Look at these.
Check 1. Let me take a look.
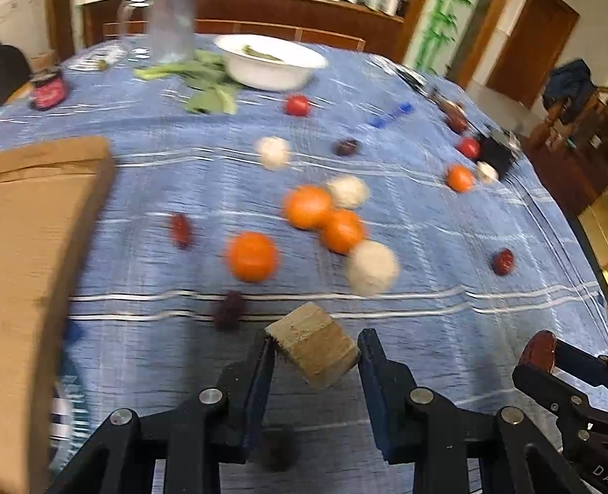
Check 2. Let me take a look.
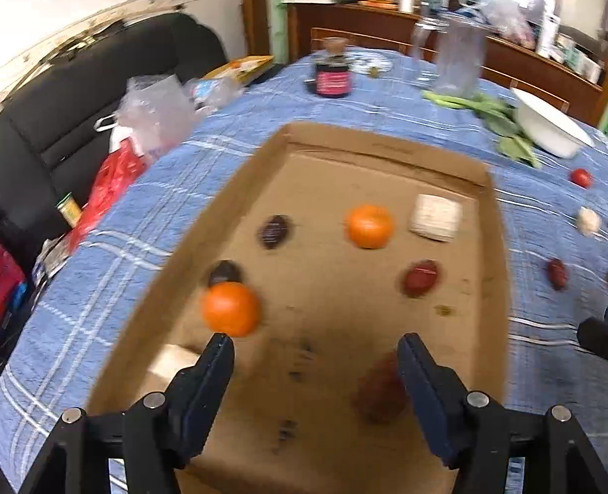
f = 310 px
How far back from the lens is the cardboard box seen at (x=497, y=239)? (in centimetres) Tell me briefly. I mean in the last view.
Depth: 19.5 cm.

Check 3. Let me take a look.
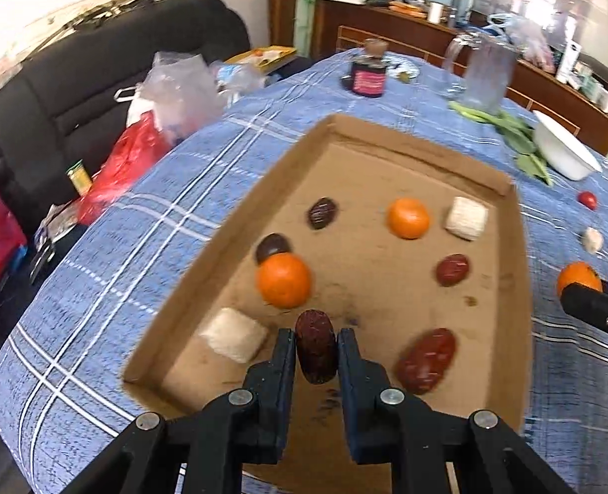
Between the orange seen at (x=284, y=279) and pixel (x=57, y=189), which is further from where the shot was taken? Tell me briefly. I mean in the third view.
pixel (x=57, y=189)

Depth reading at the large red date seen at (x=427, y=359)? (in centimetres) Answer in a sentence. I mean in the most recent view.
I'd say 14.9 cm.

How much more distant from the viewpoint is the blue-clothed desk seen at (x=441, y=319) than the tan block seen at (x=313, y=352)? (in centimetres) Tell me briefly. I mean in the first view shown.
About 11.0 cm.

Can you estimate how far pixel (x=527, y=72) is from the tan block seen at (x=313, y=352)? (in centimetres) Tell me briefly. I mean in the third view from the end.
roughly 516.1 cm

